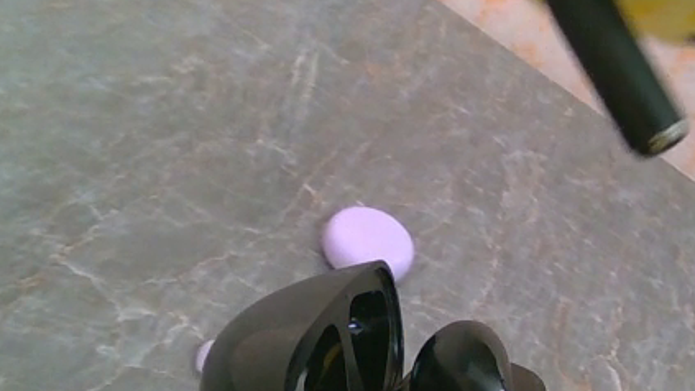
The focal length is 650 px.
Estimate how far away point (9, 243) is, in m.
0.27
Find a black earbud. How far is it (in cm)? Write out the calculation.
Location: (464, 368)
Opposite edges: (414, 364), (511, 380)
Size in pixels = √((511 − 414)² + (380 − 364)²) = 98 px
Real size ≈ 1.2 cm
Distance = focal length × real size / size in pixels = 650 × 1.2 / 98 = 8.0 cm
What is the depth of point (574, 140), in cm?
57.2
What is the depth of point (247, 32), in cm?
47.9
